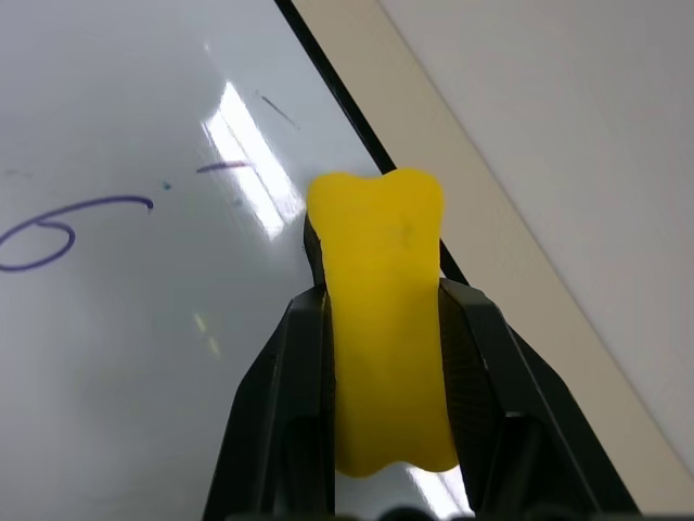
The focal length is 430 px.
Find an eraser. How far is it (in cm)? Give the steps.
Pixel: (377, 233)
Opposite edges: (373, 178), (391, 464)
Size in the image = √((391 − 373)² + (464 − 178)²) = 287 px
Actual size ≈ 6.2 cm
Depth = focal length × actual size / size in the image = 430 × 6.2 / 287 = 9.3 cm
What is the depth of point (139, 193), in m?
0.120
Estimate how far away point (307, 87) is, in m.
0.130
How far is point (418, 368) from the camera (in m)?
0.089
